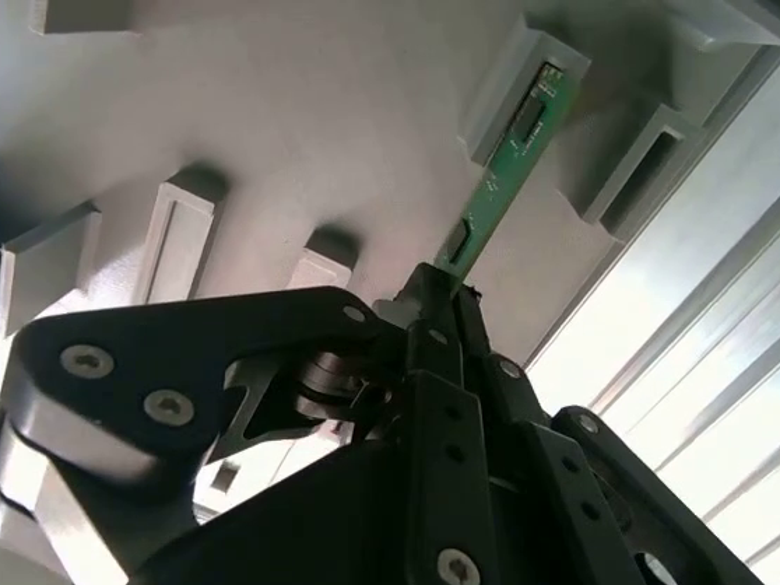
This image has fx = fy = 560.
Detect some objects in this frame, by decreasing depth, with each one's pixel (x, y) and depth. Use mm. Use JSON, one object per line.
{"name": "gray plastic block", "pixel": [186, 210], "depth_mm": 174}
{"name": "gray plastic slot holder", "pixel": [640, 178], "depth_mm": 149}
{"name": "gray plastic slot holder", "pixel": [527, 48], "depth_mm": 140}

